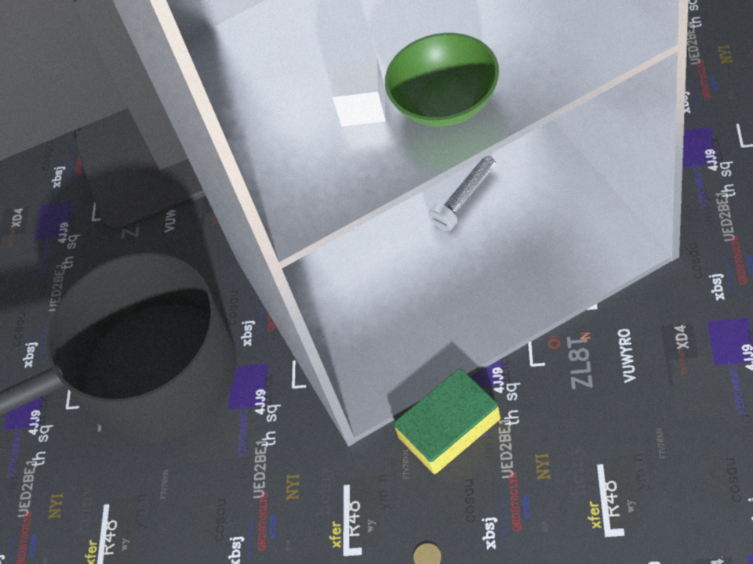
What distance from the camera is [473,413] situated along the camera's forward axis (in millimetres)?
1224

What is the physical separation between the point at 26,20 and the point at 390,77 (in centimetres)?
44.7

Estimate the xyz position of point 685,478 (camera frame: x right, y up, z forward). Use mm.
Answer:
(283, -180, 1186)

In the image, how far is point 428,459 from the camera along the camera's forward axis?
3.960 ft

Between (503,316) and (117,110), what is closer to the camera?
(503,316)

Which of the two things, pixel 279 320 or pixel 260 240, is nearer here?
pixel 260 240

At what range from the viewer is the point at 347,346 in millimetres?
1315

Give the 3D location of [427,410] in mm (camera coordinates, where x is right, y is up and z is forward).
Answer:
(49, -122, 1234)

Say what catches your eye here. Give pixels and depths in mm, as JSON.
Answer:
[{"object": "bowl", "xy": [441, 78], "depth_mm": 1068}, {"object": "pot", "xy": [137, 349], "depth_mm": 1364}]

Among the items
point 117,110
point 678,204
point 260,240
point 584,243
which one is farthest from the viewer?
point 117,110

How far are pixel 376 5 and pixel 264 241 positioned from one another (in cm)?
27.7

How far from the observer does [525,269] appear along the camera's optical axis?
1328mm

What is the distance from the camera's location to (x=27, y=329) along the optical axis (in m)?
1.41

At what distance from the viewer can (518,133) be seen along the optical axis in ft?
3.39

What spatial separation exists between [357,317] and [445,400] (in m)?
0.15

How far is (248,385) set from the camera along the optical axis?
1321 millimetres

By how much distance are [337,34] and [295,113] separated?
0.302 ft

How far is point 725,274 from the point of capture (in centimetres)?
129.4
